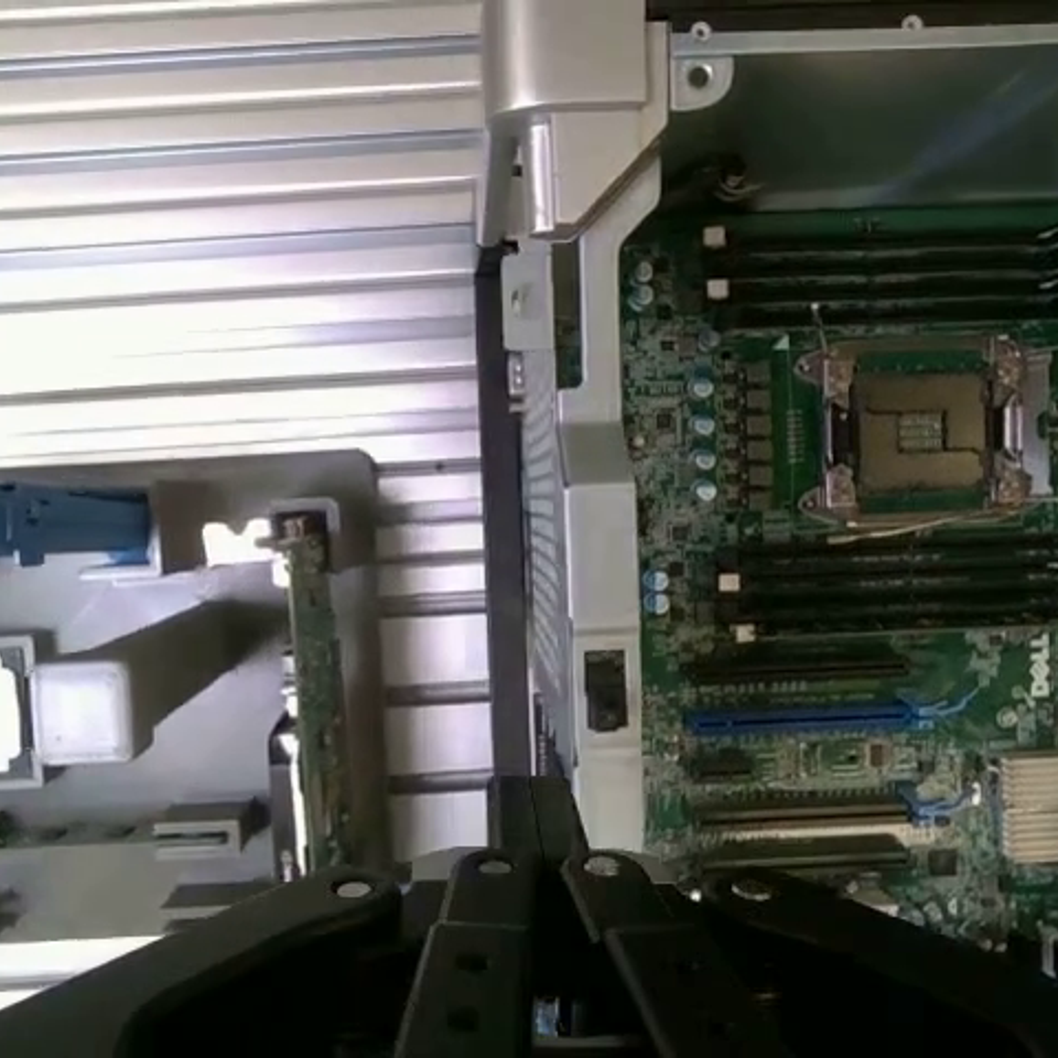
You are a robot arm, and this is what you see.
**Question:** the processor socket at pixel (929,417), width
Report lengths in cm.
**Answer:** 8.5 cm

**Question:** How far does the processor socket at pixel (929,417) lie from the point of view of this shot? Report lengths in cm.
**Answer:** 35.2 cm

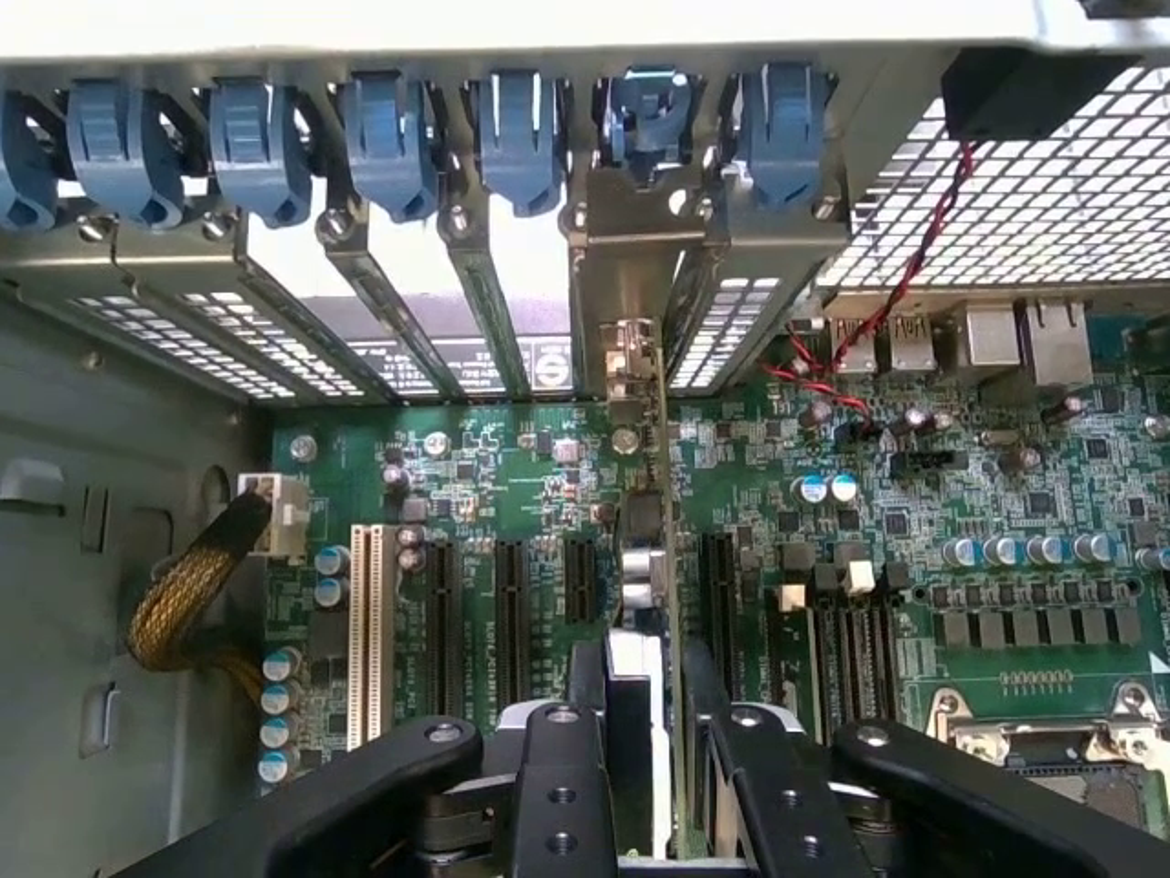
**Question:** the blue latch at pixel (258,150), width
Report lengths in cm.
**Answer:** 1.3 cm

**Question:** How far does the blue latch at pixel (258,150) lie from the point of view of this shot? Report lengths in cm.
**Answer:** 10.6 cm

